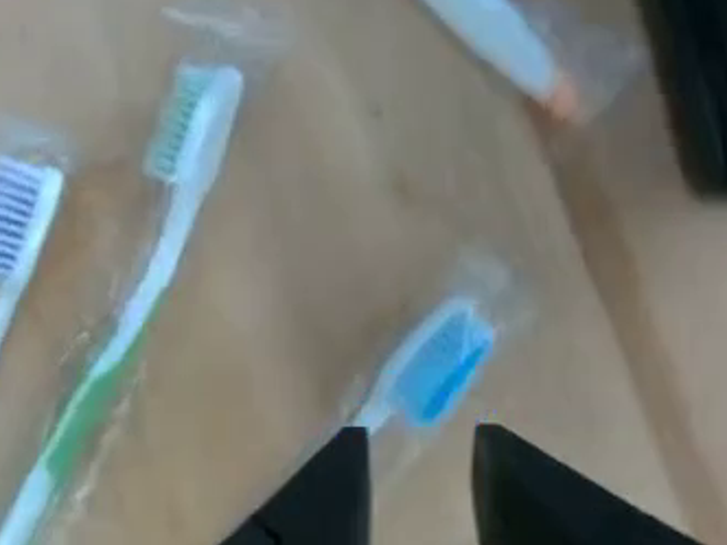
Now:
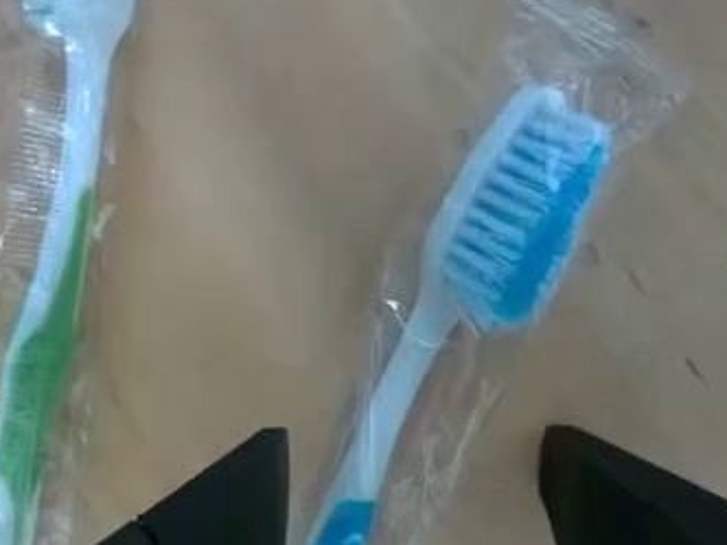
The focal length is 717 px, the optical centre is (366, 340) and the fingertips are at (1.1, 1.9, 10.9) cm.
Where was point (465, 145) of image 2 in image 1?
[406, 314]
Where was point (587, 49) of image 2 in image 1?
[491, 286]
